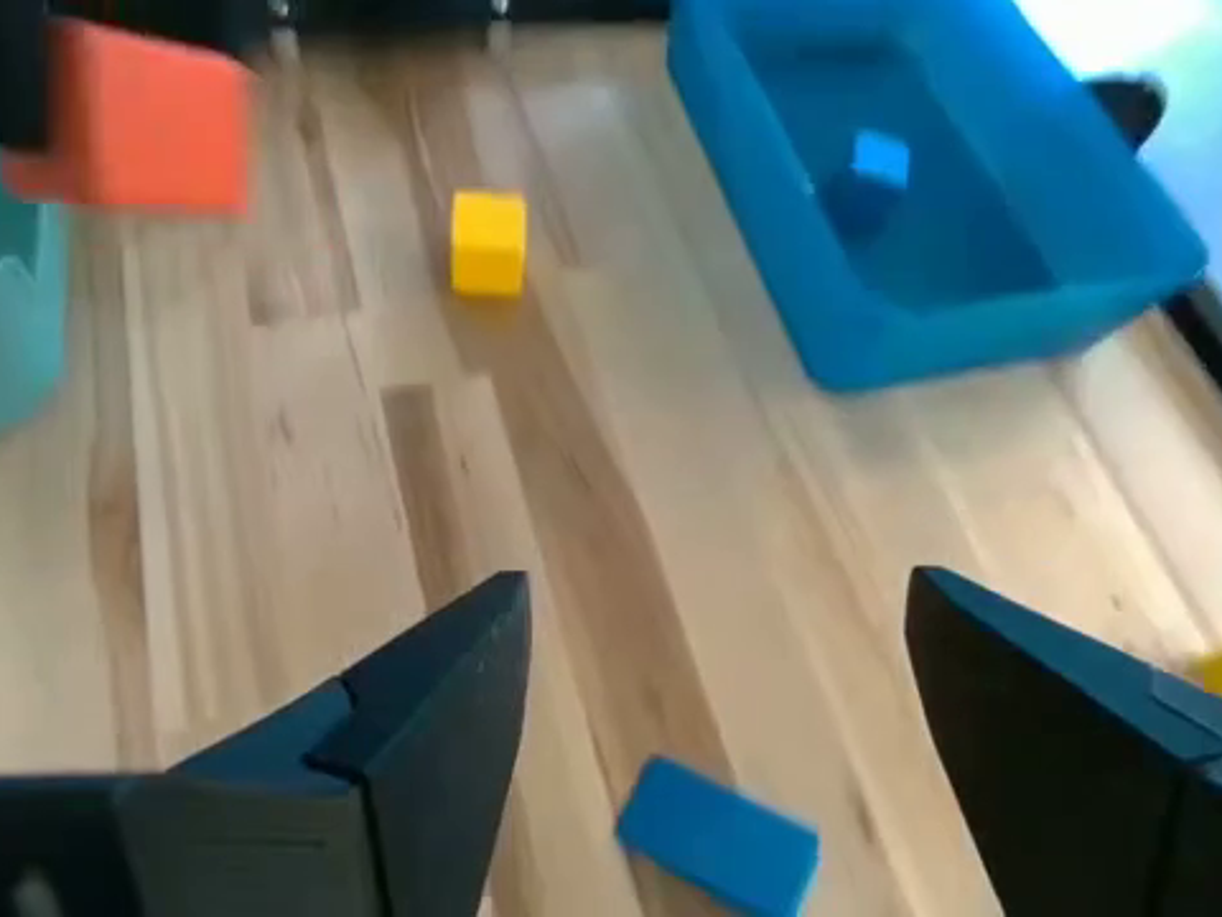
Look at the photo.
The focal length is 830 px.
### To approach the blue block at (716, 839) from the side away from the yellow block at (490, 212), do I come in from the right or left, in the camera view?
right

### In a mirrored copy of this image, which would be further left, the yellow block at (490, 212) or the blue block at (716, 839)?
the blue block

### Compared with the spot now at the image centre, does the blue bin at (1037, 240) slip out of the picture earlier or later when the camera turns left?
earlier

